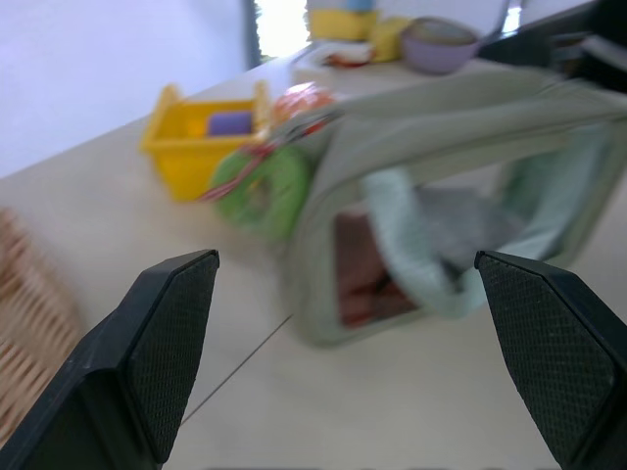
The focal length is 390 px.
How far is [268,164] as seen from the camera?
24.4 centimetres

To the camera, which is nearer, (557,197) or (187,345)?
(187,345)

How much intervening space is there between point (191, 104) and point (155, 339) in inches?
18.83

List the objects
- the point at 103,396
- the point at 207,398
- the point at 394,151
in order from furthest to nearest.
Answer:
the point at 207,398
the point at 394,151
the point at 103,396

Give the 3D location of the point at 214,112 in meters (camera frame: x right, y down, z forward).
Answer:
(-0.126, -0.159, 0.491)

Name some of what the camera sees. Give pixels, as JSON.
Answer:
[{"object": "green plush keychain", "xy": [263, 188]}, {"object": "yellow bin", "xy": [200, 138]}]

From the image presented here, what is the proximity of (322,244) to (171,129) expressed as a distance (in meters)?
0.31

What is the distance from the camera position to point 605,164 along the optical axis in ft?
0.80

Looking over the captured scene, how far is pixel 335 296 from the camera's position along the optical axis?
26.0 cm

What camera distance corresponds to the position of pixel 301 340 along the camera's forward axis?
0.30 meters

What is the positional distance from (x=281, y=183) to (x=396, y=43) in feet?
1.92

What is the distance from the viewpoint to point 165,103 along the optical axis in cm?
44.5

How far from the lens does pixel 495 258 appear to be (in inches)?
3.73

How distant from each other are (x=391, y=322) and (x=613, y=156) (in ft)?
0.61

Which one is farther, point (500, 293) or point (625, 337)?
point (500, 293)

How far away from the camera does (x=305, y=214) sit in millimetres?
216

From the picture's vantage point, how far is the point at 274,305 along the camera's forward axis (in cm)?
32.1

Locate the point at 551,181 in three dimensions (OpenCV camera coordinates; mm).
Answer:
(167, -39, 269)
